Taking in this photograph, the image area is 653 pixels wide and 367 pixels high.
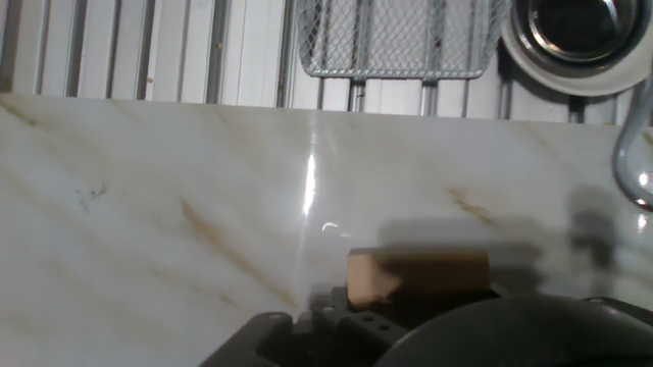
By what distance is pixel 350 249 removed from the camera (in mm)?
283

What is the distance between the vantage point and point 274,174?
28.7cm

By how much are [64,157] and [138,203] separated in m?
0.06

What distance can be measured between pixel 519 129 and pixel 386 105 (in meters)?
0.08

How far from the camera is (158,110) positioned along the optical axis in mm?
292

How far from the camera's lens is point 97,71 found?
29.7cm

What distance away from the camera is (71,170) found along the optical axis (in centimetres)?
29.3

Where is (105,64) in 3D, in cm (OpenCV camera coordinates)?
(-14.6, -7.8, 29.7)

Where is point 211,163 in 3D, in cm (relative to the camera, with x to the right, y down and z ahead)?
(-7.6, -1.4, 28.9)

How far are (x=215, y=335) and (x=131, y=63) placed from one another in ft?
0.59

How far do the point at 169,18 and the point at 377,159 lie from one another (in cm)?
16.0

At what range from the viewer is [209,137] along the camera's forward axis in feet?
0.95

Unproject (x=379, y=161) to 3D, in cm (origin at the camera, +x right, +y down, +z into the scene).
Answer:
(2.8, -1.5, 28.5)

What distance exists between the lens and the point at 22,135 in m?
0.29

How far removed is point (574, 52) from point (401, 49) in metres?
0.10

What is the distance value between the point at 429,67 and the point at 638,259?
0.17 meters

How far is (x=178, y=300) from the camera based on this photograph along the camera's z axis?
287 millimetres

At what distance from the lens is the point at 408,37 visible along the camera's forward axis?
287 millimetres
